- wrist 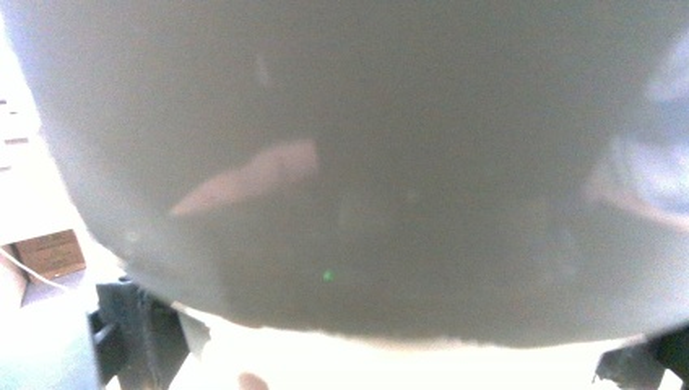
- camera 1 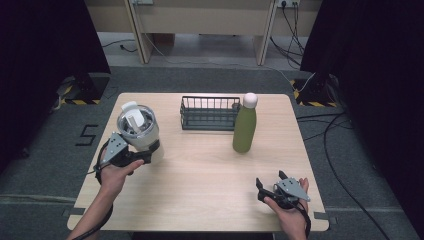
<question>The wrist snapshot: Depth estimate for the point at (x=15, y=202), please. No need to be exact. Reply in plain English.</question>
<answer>The point at (x=15, y=202) appears at a camera distance of 1.2 m.</answer>
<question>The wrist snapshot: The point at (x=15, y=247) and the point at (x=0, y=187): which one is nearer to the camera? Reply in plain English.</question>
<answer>Between the point at (x=15, y=247) and the point at (x=0, y=187), the one closer to the camera is the point at (x=0, y=187).</answer>
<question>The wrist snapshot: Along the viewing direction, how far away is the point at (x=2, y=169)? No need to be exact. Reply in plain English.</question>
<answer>In camera coordinates, the point at (x=2, y=169) has a depth of 1.2 m.</answer>
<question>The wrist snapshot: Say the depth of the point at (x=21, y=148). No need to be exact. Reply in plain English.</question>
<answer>The range from the camera to the point at (x=21, y=148) is 1.2 m.</answer>
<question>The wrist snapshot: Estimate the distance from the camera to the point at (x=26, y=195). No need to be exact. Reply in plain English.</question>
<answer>The point at (x=26, y=195) is at a depth of 1.2 m.</answer>
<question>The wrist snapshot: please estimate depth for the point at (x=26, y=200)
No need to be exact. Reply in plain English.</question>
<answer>Relative to the camera, the point at (x=26, y=200) sits at a depth of 1.2 m.</answer>
